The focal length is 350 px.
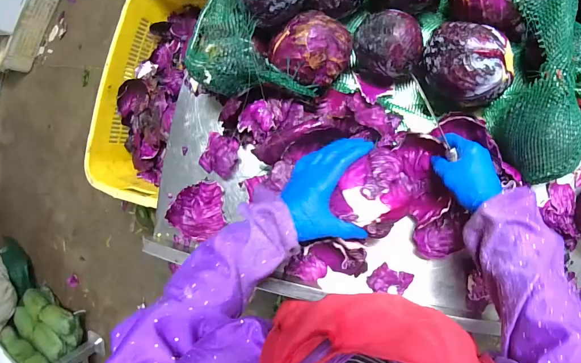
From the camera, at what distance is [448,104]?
1.516ft

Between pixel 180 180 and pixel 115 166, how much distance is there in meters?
0.54

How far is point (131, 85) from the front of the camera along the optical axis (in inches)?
36.77

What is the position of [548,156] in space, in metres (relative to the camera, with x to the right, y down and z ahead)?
(0.316, -0.038, 0.347)

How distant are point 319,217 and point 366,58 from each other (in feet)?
0.73

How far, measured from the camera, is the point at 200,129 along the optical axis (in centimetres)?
55.4

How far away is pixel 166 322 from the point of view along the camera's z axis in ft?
0.92

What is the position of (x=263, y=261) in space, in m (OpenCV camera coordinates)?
(-0.032, 0.086, 0.377)

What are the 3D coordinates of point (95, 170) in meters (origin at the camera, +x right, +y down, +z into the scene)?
(-0.539, -0.039, 0.845)

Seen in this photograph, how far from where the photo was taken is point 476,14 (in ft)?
1.29

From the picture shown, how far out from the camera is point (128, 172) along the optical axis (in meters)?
0.94

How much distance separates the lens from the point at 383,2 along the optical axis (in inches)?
17.89

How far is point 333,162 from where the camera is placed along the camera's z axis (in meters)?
0.42

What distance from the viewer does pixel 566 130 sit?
0.33 m

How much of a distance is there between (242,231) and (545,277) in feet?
1.07

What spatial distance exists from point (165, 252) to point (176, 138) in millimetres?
180
